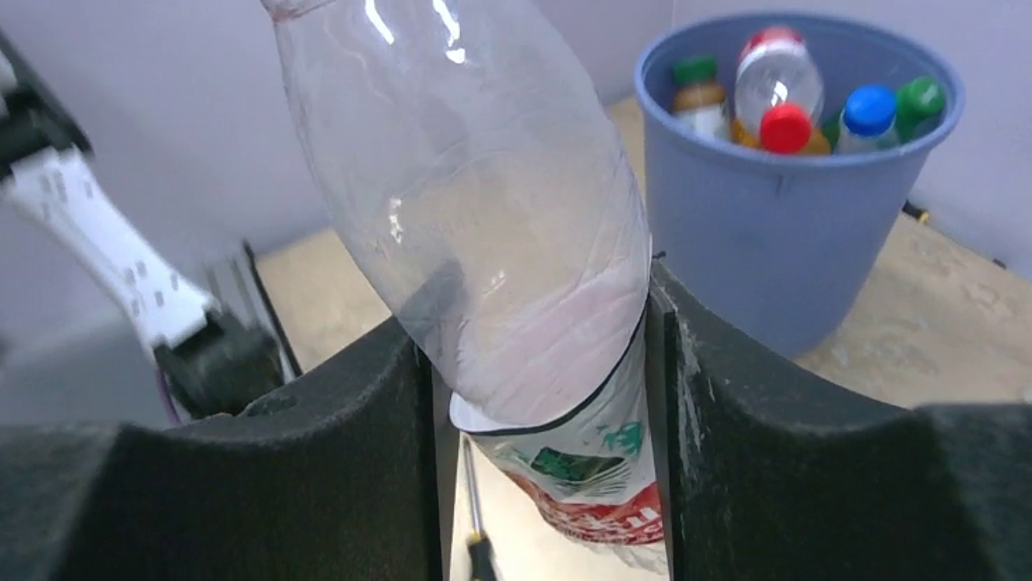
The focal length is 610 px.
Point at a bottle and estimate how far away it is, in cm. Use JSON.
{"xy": [459, 137], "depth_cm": 9.1}
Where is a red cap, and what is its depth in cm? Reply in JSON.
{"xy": [786, 127], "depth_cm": 40.7}
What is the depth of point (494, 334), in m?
0.104
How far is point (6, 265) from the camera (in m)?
0.613
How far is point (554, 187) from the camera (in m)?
0.098
